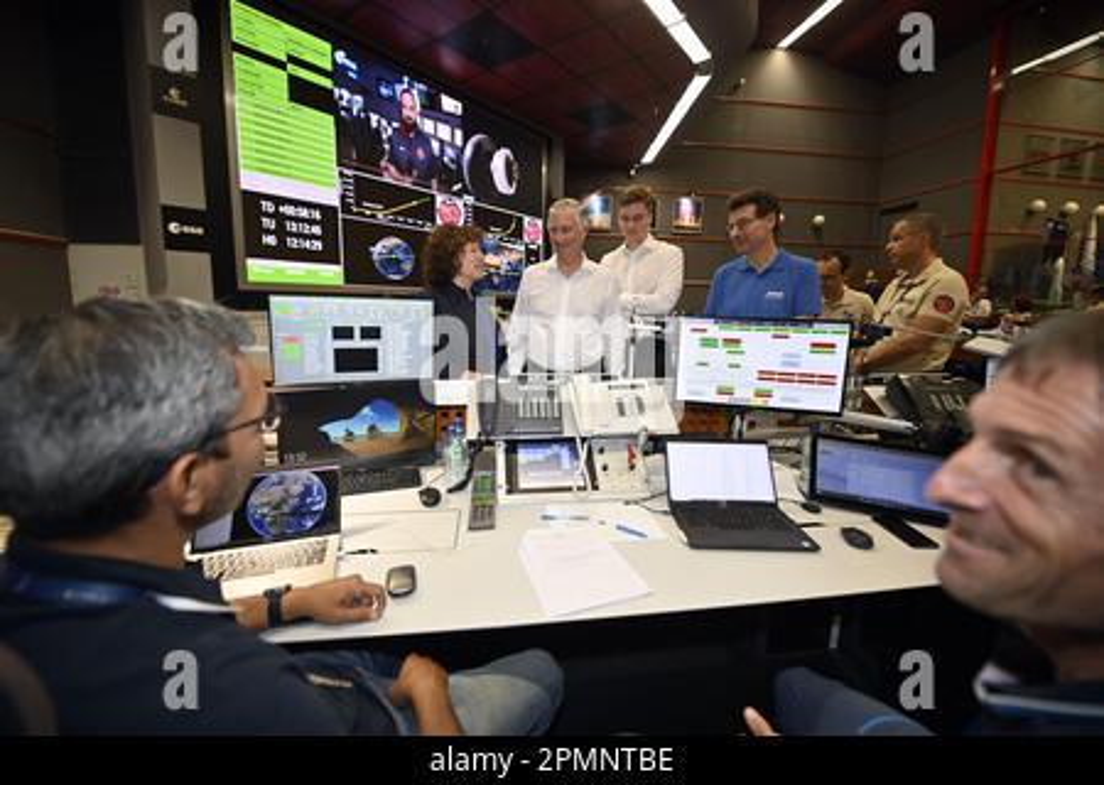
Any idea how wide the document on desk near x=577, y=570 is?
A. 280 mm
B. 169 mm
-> B
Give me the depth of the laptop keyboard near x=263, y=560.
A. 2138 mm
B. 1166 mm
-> B
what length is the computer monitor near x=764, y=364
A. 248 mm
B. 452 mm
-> B
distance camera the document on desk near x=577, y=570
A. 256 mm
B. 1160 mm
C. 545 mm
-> B
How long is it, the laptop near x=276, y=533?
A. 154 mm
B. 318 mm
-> B
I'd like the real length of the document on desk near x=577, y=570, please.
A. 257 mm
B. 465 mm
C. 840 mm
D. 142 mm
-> A
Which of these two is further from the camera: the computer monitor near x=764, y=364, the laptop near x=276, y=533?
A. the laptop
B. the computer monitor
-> B
